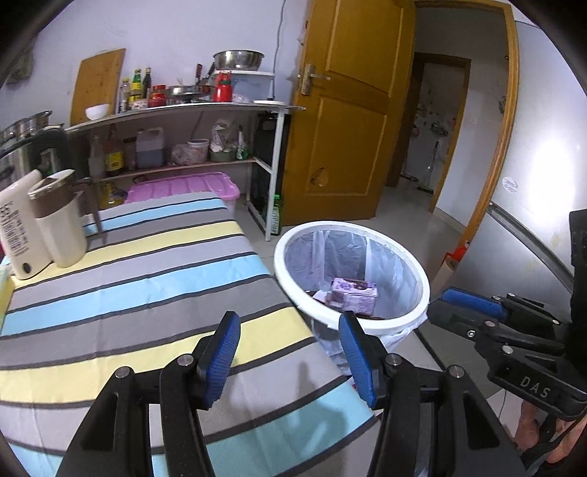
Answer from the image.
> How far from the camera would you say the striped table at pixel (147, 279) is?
From where the picture was taken, the striped table at pixel (147, 279) is about 24.4 cm away.
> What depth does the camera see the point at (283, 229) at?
The point at (283, 229) is at a depth of 137.0 cm.
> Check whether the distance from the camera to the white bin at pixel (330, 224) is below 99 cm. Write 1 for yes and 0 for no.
1
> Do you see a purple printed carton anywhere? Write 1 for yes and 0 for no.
1
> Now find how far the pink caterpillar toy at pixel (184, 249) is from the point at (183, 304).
This image doesn't seem to have a pink caterpillar toy in it.
